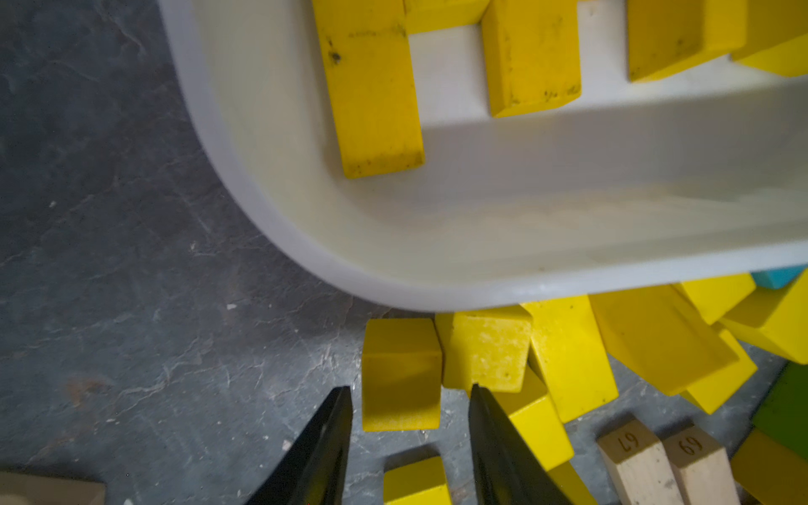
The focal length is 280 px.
[request] Left/right offset of the white tub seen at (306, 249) with respect to the end effector? Use a full sentence.
[reply] The side-to-side move that centers the gripper on the white tub is 2.0 centimetres left.
[request] Aligning with the yellow cube. Lateral correction? Vertical correction? Use a full sentence.
[reply] The gripper is lined up with the yellow cube once it moves 0.2 centimetres left and 0.3 centimetres up.
[request] How far must the jaws travel forward to reach the level of the yellow cube? Use a full sentence.
[reply] The remaining forward travel before the fingers are even with the yellow cube is 0.8 centimetres.
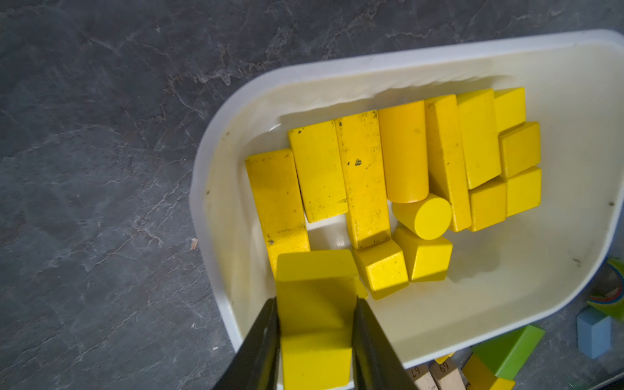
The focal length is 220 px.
[request] Aligning with the held block seen at (316, 270). Lateral correction? Vertical correction? Use a full sentence.
[reply] The gripper is lined up with the held block seen at (316, 270) once it moves 0.0 centimetres right and 2.6 centimetres up.
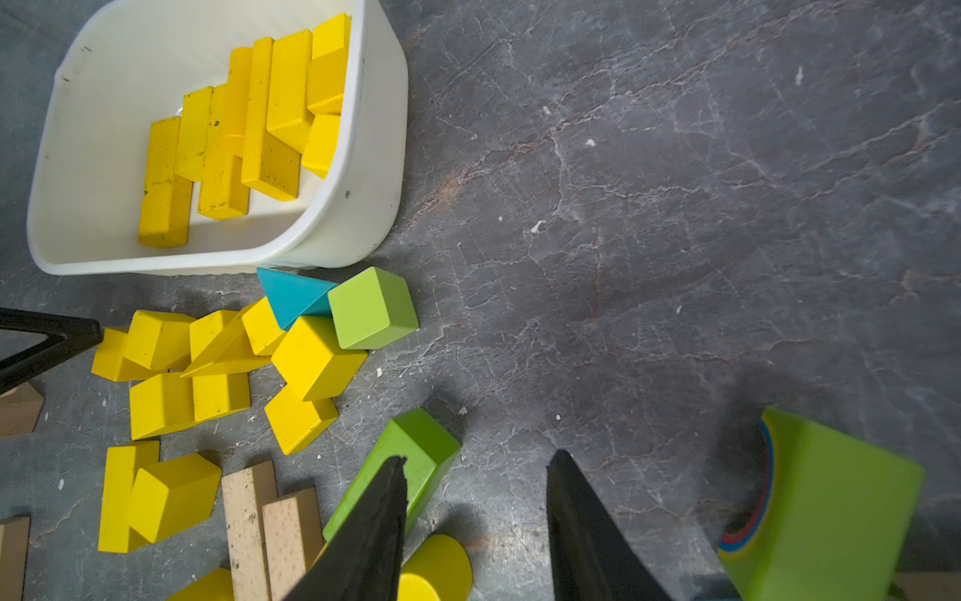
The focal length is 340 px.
[request] Aligning with the green box seen at (832, 509). Lateral correction? Vertical correction? Use a full sentence.
[reply] The gripper is lined up with the green box seen at (832, 509) once it moves 10.7 centimetres right and 1.2 centimetres down.
